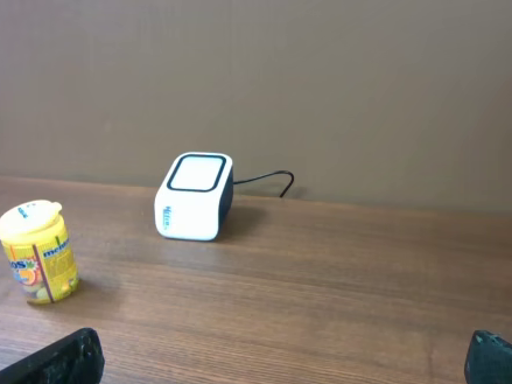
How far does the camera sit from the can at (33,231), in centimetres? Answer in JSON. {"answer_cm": 36.2}
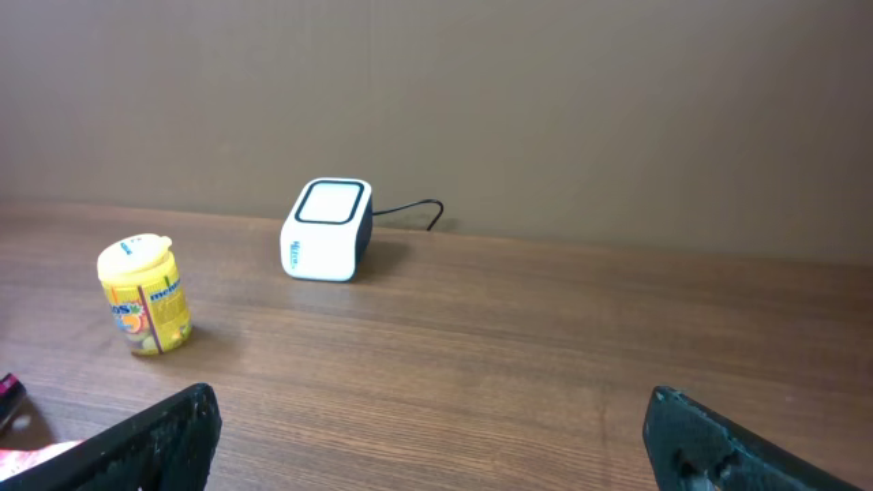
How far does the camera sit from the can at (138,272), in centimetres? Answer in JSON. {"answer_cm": 36.3}
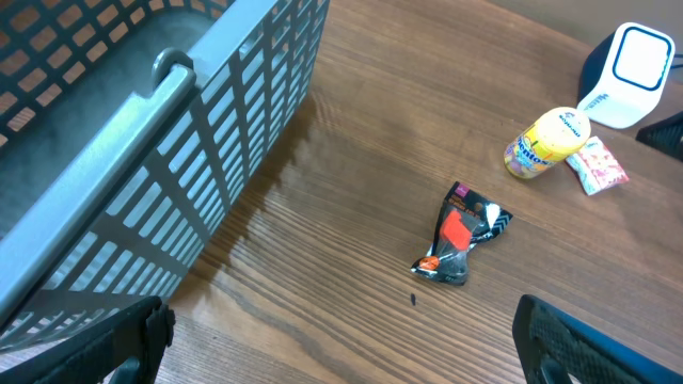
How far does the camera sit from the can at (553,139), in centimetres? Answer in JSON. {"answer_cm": 39.9}
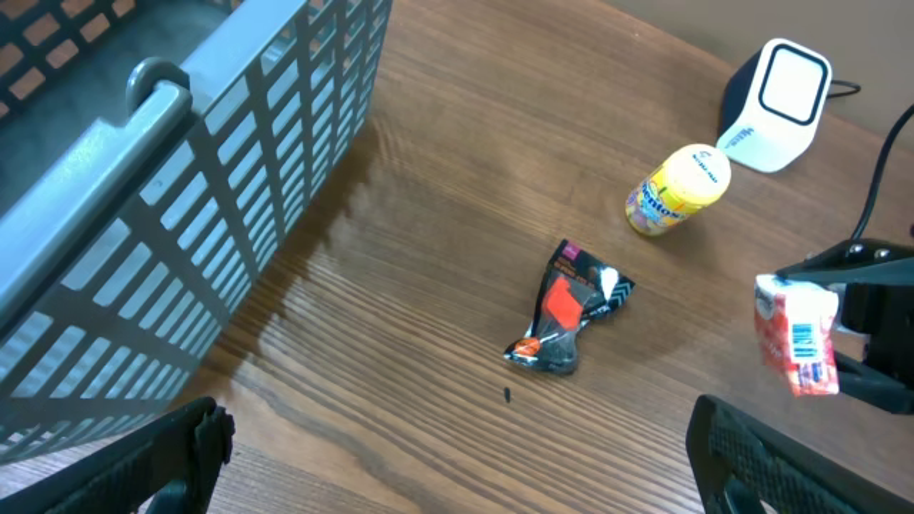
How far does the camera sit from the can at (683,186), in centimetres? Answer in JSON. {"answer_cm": 41.8}
